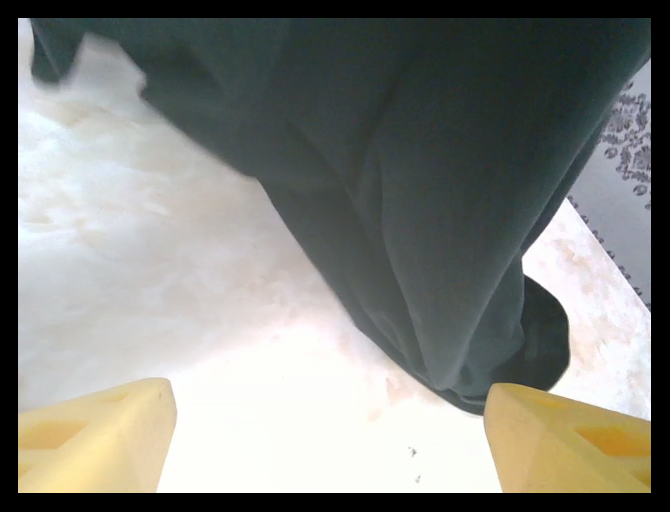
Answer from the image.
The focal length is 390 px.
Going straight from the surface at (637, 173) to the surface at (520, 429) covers 55.9 cm.
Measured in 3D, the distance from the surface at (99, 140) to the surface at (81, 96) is 4.0 cm.
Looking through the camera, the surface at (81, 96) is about 28.1 cm away.
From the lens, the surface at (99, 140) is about 27.3 cm away.
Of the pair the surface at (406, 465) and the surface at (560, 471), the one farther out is the surface at (406, 465).
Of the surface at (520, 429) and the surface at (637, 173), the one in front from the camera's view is the surface at (520, 429).
